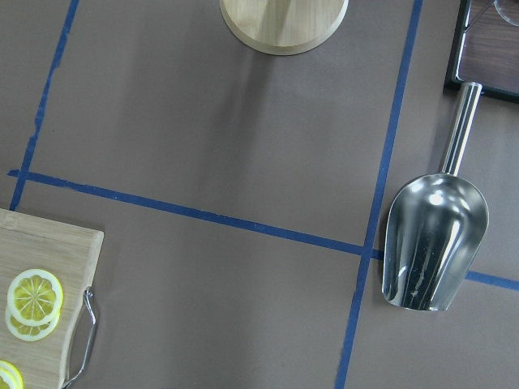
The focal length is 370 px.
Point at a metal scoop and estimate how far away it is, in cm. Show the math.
Pixel: (439, 212)
Opposite edges: (410, 183), (487, 216)
Apparent span = sqrt((487 - 410)^2 + (216 - 183)^2) = 84 px
Actual span ≈ 8.1 cm
Depth = focal length * actual span / apparent span = 370 * 8.1 / 84 = 35.7 cm
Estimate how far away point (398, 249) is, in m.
0.39
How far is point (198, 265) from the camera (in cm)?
41.5
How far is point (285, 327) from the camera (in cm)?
40.6
